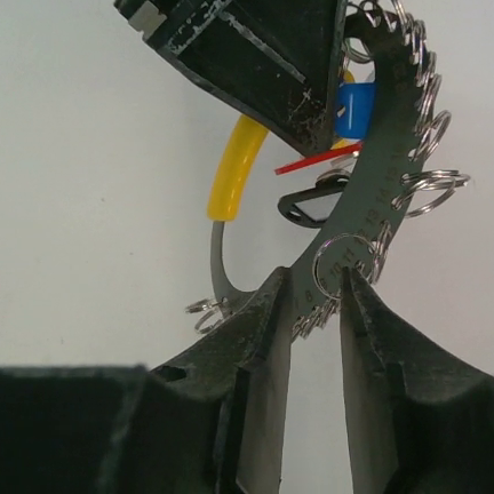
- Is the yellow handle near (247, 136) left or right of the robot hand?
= left
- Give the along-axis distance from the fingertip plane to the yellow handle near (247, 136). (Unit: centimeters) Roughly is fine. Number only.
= 7
